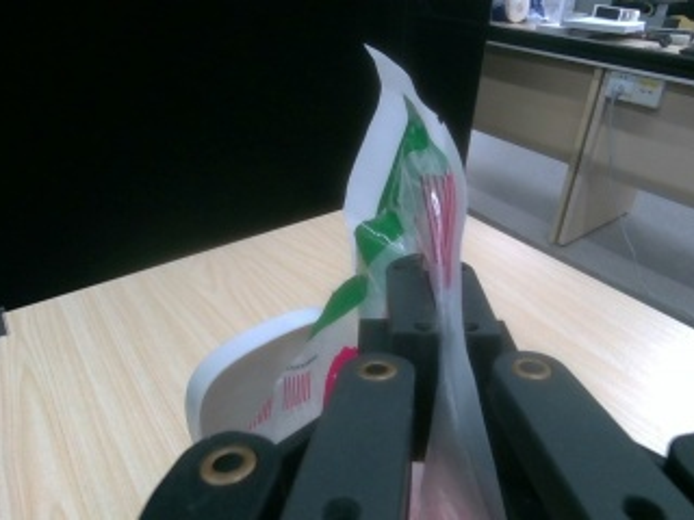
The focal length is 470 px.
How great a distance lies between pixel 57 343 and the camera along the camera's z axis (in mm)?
433

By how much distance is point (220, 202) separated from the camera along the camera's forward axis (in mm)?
932

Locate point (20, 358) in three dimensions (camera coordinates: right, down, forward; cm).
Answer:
(-27.5, 8.4, 41.8)

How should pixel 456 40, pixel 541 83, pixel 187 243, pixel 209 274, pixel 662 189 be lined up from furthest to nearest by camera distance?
pixel 541 83 > pixel 662 189 > pixel 456 40 > pixel 187 243 > pixel 209 274

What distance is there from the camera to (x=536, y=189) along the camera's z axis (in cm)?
223.9

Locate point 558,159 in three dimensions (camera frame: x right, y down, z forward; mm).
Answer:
(791, -377, 1707)

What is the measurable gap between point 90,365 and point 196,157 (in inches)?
21.04

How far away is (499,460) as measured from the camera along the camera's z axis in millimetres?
68

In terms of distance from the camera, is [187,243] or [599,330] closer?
[599,330]

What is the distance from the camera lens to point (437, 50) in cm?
122.8

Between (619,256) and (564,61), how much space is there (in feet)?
2.531

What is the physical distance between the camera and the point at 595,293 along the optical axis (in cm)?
50.5

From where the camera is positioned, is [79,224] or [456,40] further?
[456,40]

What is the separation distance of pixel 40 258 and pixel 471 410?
2.859 feet

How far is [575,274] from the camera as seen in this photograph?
53.7 cm

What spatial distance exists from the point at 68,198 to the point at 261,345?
73.2 cm

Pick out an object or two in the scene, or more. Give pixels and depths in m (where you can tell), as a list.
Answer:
- thin film [441,232]
- lid [237,395]: 0.179 m

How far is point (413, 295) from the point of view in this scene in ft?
0.303
